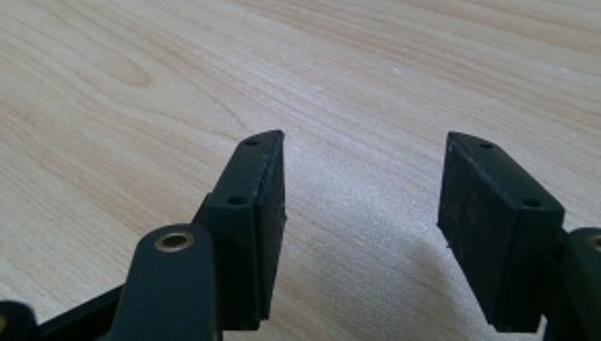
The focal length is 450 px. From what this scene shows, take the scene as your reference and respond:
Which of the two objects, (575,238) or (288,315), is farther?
(288,315)

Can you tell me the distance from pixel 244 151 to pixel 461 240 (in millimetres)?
47

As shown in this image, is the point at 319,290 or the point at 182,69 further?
the point at 182,69

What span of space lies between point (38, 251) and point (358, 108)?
103 millimetres

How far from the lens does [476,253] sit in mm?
82

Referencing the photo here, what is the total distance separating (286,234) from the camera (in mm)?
125

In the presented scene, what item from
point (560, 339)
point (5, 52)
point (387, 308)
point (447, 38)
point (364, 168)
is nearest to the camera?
point (560, 339)

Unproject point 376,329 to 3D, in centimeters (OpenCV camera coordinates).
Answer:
(1.9, 3.9, 11.0)

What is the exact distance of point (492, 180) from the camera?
0.076m

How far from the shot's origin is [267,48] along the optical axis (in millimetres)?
163

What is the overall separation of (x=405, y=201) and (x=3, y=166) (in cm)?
12.8

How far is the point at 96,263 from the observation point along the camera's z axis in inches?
5.03

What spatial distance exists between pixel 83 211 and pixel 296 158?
2.55 inches

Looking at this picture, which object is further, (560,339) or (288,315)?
(288,315)

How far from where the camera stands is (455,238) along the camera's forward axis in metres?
0.096

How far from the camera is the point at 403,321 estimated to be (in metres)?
0.110

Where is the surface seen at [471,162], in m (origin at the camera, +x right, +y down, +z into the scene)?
(0.033, -0.002, 0.084)

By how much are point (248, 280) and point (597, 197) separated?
10.1cm

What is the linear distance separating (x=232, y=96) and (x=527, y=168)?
0.315ft

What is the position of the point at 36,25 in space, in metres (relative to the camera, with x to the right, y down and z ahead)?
(-0.107, -0.059, 0.185)

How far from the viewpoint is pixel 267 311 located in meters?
0.081

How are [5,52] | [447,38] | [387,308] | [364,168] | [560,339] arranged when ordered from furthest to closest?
[5,52]
[447,38]
[364,168]
[387,308]
[560,339]

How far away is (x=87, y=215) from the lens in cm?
13.6
